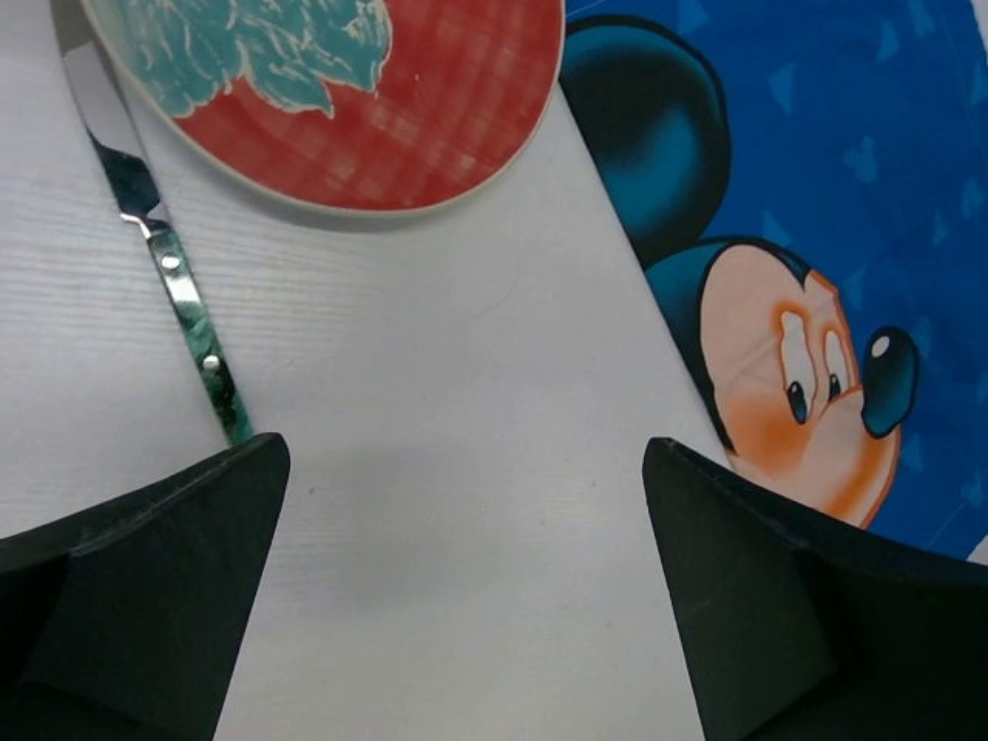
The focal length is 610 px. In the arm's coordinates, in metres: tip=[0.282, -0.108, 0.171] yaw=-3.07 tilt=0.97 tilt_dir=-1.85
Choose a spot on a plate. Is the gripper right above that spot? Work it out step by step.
Plate: at (341, 93)
Going straight down, the gripper lands at: (331, 415)
Error right in the image ≈ 0.001 m
Error up in the image ≈ 0.148 m
Image right, in the arm's axes = (cos(yaw), sin(yaw)) = (cos(-3.07), sin(-3.07)) = (-0.997, -0.072)
Image up, in the arm's axes = (-sin(yaw), cos(yaw)) = (0.072, -0.997)
Move = error right · image right + error up · image up = 0.001 · (-0.997, -0.072) + 0.148 · (0.072, -0.997) = (0.010, -0.148) m
New position = tip + move = (0.282, -0.108) + (0.010, -0.148) = (0.292, -0.256) m
Distance to move = √(0.010² + (-0.148)²) = 0.148 m
Lined up (within 0.02 m)? 0.148 ≥ 0.02, so no
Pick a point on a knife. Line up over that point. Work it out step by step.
Knife: at (170, 277)
Going straight down, the gripper lands at: (331, 415)
Error right in the image ≈ -0.070 m
Error up in the image ≈ 0.060 m
Image right, in the arm's axes = (cos(yaw), sin(yaw)) = (cos(-3.07), sin(-3.07)) = (-0.997, -0.072)
Image up, in the arm's axes = (-sin(yaw), cos(yaw)) = (0.072, -0.997)
Move = error right · image right + error up · image up = -0.070 · (-0.997, -0.072) + 0.060 · (0.072, -0.997) = (0.074, -0.055) m
New position = tip + move = (0.282, -0.108) + (0.074, -0.055) = (0.356, -0.163) m
Distance to move = √(0.074² + (-0.055)²) = 0.092 m
Already lined up (within 0.02 m)? 0.092 ≥ 0.02, so no
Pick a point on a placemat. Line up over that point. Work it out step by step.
Placemat: at (803, 232)
Going straight down, the gripper lands at: (331, 415)
Error right in the image ≈ 0.329 m
Error up in the image ≈ 0.123 m
Image right, in the arm's axes = (cos(yaw), sin(yaw)) = (cos(-3.07), sin(-3.07)) = (-0.997, -0.072)
Image up, in the arm's axes = (-sin(yaw), cos(yaw)) = (0.072, -0.997)
Move = error right · image right + error up · image up = 0.329 · (-0.997, -0.072) + 0.123 · (0.072, -0.997) = (-0.319, -0.146) m
New position = tip + move = (0.282, -0.108) + (-0.319, -0.146) = (-0.037, -0.254) m
Distance to move = √((-0.319)² + (-0.146)²) = 0.351 m
Already lined up (within 0.02 m)? 0.351 ≥ 0.02, so no
